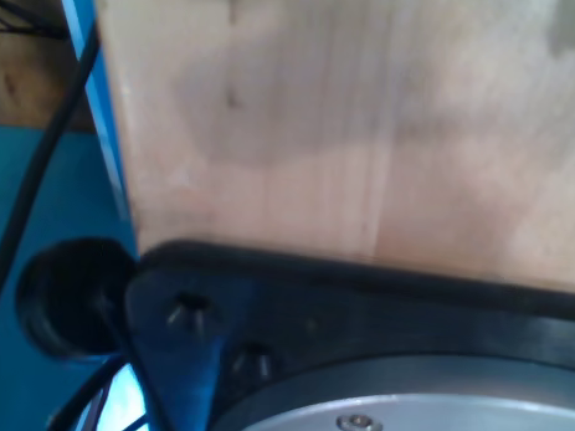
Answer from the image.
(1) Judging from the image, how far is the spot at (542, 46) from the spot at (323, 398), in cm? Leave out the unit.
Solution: 7.1
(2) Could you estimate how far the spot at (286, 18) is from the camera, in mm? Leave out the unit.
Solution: 101
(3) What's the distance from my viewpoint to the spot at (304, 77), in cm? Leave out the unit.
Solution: 10.7
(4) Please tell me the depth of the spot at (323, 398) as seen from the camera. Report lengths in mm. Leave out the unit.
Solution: 136
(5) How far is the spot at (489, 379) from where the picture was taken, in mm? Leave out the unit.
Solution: 127
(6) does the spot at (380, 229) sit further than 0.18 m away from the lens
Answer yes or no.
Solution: no
